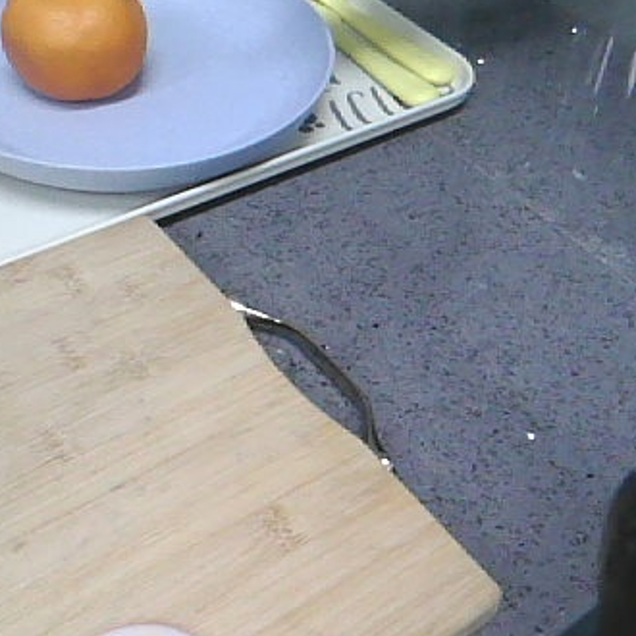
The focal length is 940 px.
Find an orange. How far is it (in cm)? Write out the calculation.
Position in the image: (72, 18)
Edges: (0, 29), (147, 29)
Span in pixels = 147 − 0 = 147 px
Actual span ≈ 7.2 cm
Depth = focal length × actual span ÷ span in pixels = 940 × 7.2 ÷ 147 = 46.0 cm
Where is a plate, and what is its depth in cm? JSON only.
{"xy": [239, 60], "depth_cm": 55.0}
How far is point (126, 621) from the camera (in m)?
0.300
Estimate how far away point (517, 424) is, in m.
0.384
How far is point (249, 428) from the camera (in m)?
0.354
